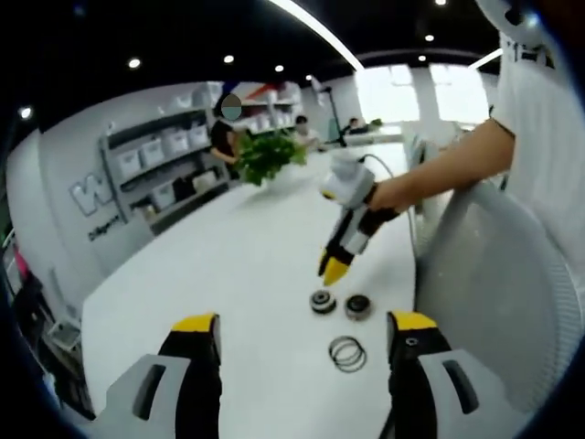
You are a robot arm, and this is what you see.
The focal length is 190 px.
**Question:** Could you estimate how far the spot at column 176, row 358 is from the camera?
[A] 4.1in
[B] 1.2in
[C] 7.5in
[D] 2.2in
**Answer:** D

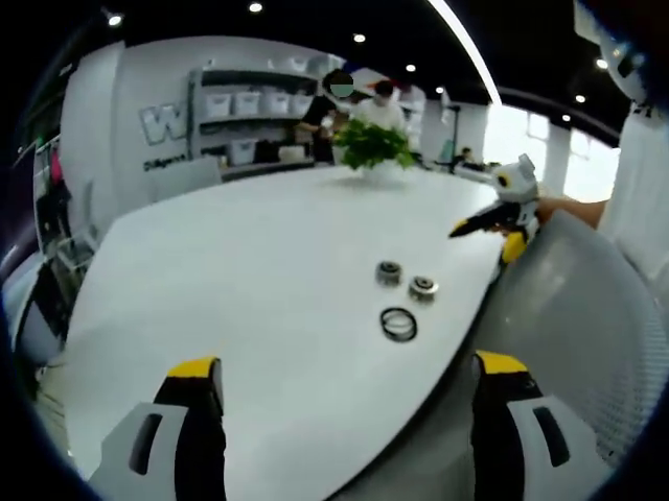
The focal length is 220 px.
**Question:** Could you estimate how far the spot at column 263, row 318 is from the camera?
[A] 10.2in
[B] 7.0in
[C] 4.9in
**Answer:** A

